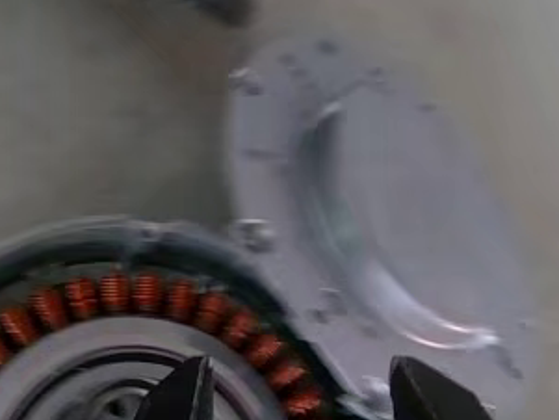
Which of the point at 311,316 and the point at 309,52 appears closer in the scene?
the point at 311,316

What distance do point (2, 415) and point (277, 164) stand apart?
68 mm

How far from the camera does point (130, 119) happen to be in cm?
17.5

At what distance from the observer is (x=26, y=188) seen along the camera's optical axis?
0.161m

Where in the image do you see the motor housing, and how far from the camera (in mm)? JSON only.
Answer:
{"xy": [99, 303], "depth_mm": 112}

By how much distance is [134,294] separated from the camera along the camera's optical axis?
114 millimetres

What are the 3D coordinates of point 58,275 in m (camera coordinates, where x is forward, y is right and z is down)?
(0.116, -0.036, 0.011)

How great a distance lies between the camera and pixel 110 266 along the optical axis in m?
0.118

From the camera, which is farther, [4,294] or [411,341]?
[411,341]

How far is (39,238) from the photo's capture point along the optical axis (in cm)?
11.9

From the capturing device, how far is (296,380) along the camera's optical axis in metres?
0.119

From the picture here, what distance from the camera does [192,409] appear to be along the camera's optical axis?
0.273ft

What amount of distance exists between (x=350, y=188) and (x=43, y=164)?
2.81 inches

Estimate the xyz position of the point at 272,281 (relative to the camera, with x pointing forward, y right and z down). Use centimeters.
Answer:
(11.5, -0.1, 1.1)

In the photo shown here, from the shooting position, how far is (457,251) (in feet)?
0.488

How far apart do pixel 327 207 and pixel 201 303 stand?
36 millimetres

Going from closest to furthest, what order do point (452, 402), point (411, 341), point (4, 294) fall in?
point (452, 402) < point (4, 294) < point (411, 341)
